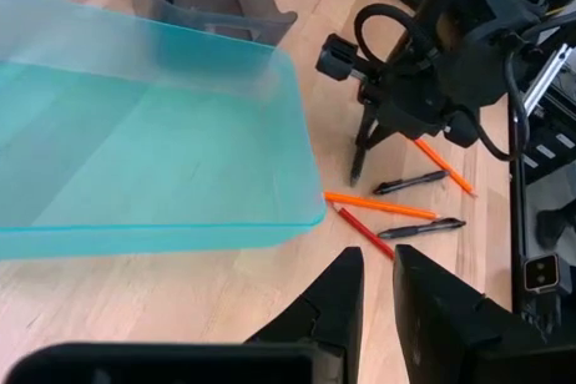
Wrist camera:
**Laying a cloth over one half of the frame, left or right, which half leaves the pen at pixel (445, 225) uncovered?**
Left

**If I put my fingers on the left side of the red pencil at pixel (345, 213), from the camera's view, are they between the red pencil at pixel (345, 213) and the pen at pixel (445, 225)?**
No

